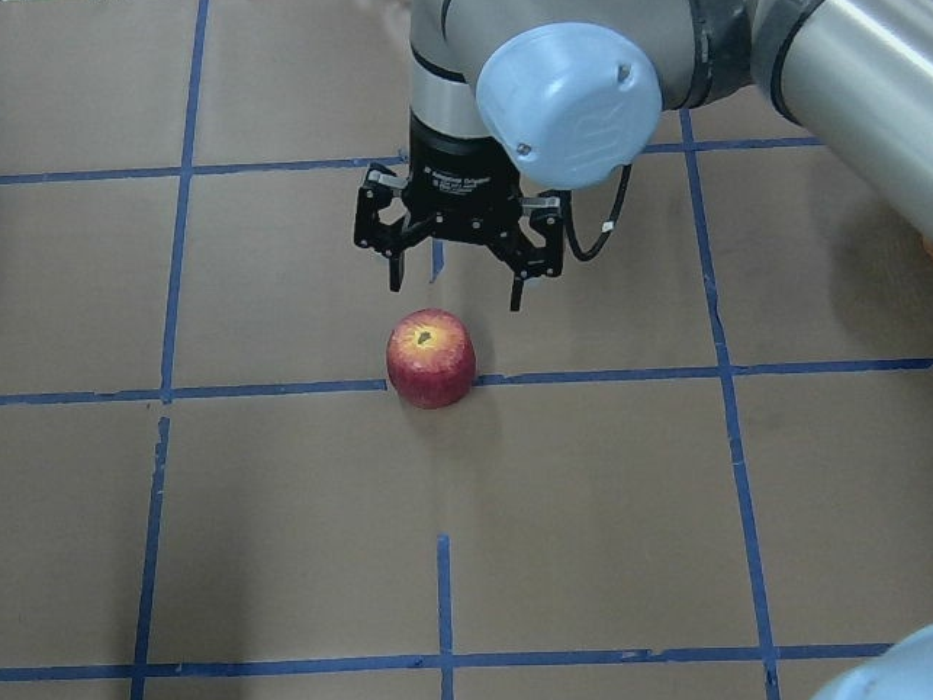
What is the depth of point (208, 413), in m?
0.888
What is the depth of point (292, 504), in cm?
84.4
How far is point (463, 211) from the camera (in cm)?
65.9
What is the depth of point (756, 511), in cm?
82.7
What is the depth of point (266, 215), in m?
0.968
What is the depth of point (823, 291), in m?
0.903
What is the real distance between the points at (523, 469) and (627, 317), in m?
0.174
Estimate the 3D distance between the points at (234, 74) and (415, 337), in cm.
39.8
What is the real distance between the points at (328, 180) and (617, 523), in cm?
43.0
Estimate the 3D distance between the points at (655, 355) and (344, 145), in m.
0.365
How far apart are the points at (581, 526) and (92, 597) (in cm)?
40.3
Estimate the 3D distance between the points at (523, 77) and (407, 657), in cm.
48.3
